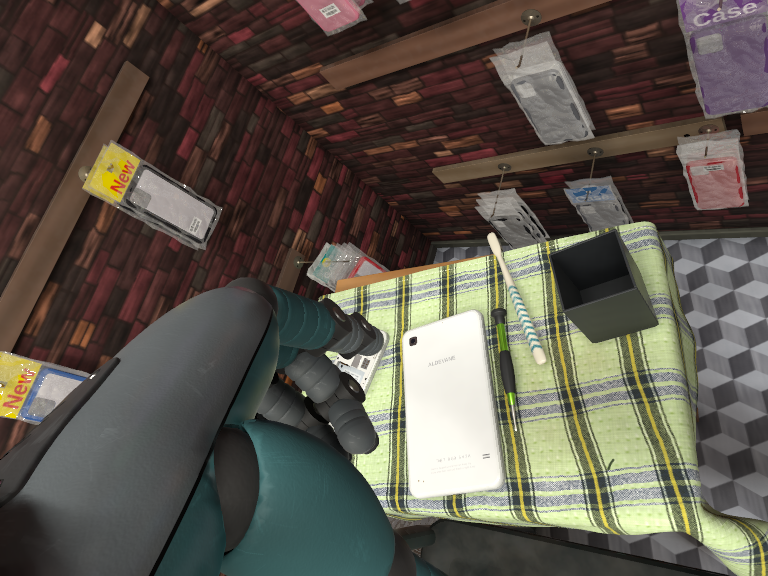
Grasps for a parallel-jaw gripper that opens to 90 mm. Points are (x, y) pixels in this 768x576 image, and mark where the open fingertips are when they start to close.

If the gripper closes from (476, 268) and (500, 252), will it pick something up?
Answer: No

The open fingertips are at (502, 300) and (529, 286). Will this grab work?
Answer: Yes

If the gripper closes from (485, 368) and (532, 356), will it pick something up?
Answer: No

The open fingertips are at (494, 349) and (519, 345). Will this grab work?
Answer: Yes

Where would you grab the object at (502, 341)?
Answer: [[495, 361], [521, 358]]

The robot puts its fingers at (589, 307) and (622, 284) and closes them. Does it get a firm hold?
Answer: No

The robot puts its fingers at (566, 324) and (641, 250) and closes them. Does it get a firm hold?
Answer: Yes

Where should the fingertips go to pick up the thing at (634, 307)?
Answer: [[555, 299], [649, 268]]

